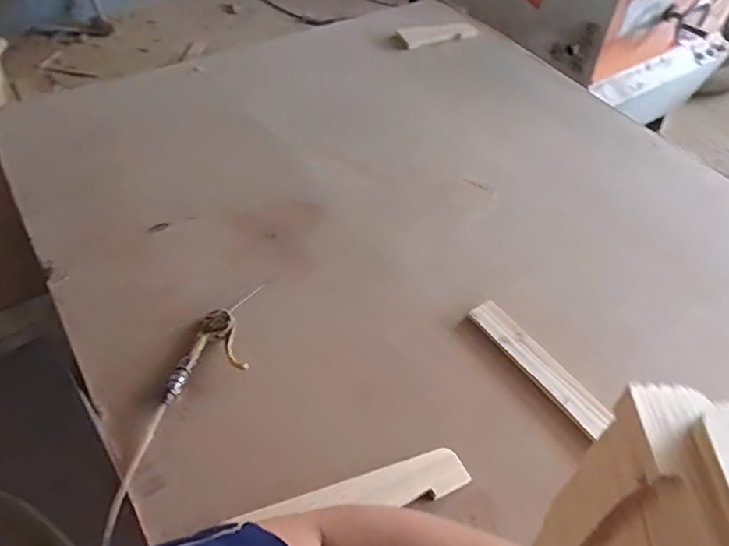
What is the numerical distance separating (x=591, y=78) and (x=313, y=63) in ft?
3.484

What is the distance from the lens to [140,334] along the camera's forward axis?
874 millimetres

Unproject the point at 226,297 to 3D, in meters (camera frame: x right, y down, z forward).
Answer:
(-0.219, 0.038, 0.918)

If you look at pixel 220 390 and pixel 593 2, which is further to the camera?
pixel 593 2

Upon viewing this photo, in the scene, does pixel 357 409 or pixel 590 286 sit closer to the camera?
pixel 357 409

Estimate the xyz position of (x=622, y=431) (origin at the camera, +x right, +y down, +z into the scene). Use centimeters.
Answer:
(17.3, 10.6, 38.7)

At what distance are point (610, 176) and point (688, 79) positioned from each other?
4.761ft

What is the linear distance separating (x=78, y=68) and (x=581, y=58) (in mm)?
1879

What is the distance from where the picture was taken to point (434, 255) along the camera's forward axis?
1046 mm

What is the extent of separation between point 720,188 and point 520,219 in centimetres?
44.9

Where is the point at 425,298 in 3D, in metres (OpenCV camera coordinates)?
(0.103, 0.044, 0.983)

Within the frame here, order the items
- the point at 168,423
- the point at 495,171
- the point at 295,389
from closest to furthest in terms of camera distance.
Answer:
the point at 168,423 → the point at 295,389 → the point at 495,171

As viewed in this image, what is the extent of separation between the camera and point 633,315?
3.287 feet

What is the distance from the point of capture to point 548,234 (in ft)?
3.635

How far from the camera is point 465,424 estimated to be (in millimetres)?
914

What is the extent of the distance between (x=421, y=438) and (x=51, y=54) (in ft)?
6.437

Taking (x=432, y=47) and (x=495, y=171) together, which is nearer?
(x=495, y=171)

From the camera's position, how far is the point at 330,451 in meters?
0.891

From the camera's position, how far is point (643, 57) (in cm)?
210.0

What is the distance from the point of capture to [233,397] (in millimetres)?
805

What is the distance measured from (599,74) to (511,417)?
1.582 metres

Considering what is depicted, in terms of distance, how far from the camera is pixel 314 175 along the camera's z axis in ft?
3.513

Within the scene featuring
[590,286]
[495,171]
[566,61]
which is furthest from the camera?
[566,61]
